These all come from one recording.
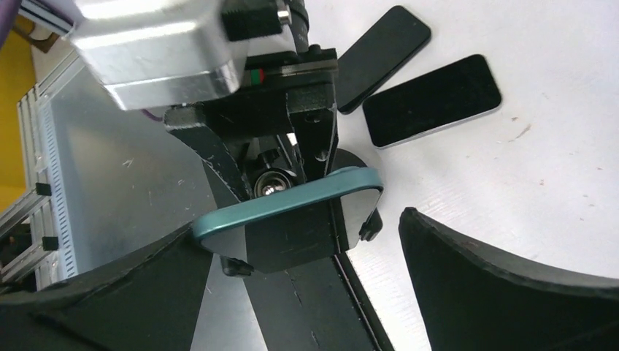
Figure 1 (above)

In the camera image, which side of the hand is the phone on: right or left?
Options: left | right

right

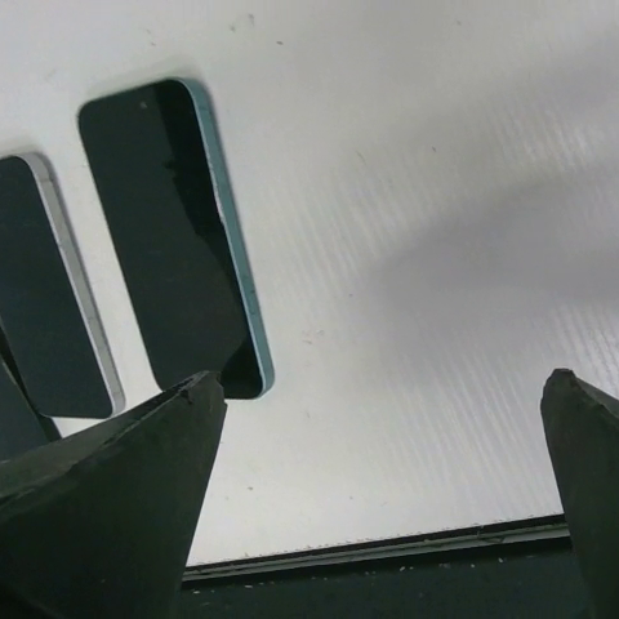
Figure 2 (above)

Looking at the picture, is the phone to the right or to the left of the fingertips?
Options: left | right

left

